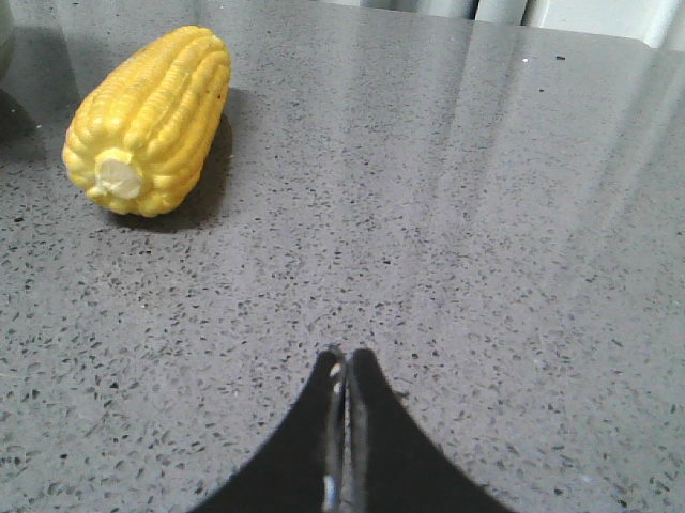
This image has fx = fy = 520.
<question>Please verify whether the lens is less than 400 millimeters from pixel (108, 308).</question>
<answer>Yes.</answer>
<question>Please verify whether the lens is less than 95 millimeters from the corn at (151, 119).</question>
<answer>No.</answer>
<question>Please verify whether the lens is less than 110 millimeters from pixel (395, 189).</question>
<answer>No.</answer>
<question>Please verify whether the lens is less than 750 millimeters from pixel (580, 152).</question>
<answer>Yes.</answer>
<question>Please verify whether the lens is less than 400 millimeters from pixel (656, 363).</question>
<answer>Yes.</answer>
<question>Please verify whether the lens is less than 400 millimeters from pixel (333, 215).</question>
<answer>Yes.</answer>
